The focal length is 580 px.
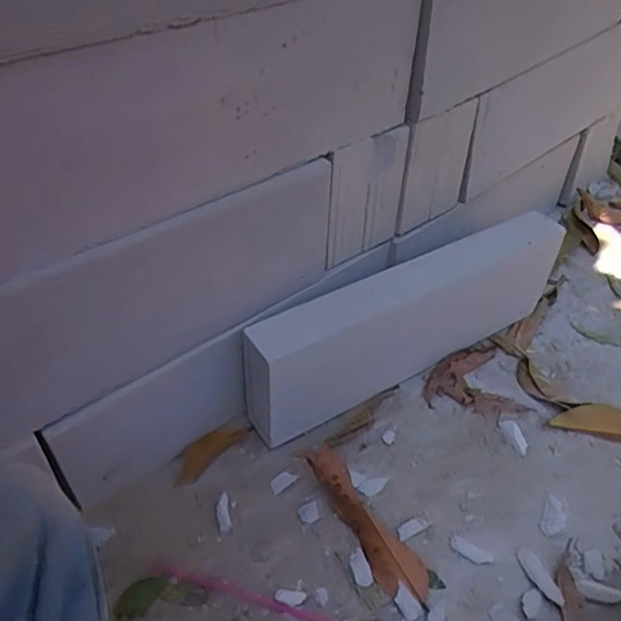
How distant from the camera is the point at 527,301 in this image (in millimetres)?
1099

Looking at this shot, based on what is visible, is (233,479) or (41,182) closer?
(41,182)

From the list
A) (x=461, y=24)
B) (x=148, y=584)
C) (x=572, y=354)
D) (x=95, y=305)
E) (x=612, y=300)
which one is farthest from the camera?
(x=612, y=300)

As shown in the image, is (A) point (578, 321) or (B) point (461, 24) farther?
(A) point (578, 321)

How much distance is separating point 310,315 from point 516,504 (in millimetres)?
403

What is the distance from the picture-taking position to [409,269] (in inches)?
35.26

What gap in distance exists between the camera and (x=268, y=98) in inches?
26.74

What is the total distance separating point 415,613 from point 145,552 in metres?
0.36

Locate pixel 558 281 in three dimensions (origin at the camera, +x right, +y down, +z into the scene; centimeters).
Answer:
(51.1, -5.9, 119.4)

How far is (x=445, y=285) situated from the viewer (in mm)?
889

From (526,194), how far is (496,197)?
0.494 feet

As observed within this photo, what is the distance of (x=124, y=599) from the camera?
2.367 ft

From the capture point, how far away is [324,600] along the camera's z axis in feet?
2.36

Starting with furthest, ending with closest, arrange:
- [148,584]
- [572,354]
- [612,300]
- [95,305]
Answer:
[612,300] > [572,354] > [148,584] > [95,305]

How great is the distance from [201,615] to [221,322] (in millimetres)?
365

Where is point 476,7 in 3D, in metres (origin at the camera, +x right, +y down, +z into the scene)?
(0.239, -0.435, 0.833)

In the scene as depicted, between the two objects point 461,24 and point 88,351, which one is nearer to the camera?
point 88,351

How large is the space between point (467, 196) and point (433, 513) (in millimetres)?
576

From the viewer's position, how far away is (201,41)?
0.56m

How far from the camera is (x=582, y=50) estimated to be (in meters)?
1.09

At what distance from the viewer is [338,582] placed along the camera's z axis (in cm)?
73.9

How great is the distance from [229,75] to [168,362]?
361mm

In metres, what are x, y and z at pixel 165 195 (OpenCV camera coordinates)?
(-0.179, -0.141, 0.713)
